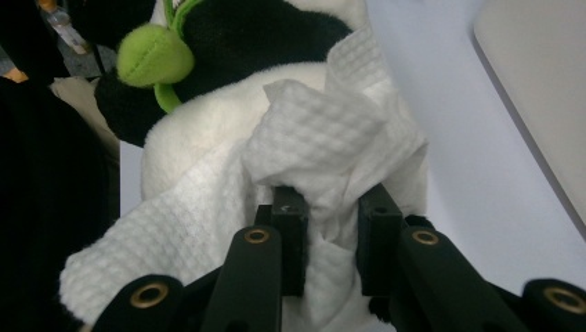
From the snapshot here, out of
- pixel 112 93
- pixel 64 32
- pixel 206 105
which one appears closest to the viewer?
pixel 206 105

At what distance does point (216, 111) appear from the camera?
0.419 ft

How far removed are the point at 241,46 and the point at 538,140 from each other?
228 mm

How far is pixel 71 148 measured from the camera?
0.299 meters

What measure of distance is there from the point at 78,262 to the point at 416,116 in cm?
23.5

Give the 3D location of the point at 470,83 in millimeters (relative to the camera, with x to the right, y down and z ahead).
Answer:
(153, -71, 258)

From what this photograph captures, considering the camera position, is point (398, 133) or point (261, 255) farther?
point (398, 133)

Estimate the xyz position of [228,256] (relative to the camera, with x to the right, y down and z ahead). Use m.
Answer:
(-0.013, 0.019, 0.063)

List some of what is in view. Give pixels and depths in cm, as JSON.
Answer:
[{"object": "white wipe", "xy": [325, 151], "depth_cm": 8.5}]

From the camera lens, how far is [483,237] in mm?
205

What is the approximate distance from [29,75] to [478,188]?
62.2cm

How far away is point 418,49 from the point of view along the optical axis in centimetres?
27.0

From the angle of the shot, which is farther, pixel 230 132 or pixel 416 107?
pixel 416 107

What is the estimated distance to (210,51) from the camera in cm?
14.4

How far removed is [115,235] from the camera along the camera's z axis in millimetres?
94

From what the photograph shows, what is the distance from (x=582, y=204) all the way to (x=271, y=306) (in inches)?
9.85

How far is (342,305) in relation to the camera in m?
0.081

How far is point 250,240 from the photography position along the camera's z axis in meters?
0.070
